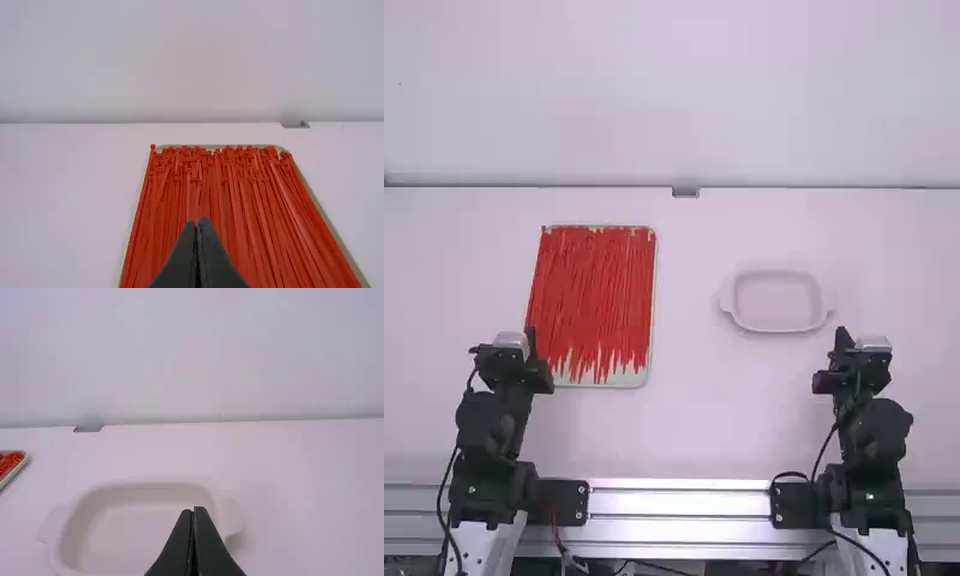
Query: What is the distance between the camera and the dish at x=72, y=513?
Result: 294 mm
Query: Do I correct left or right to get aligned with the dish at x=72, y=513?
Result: left
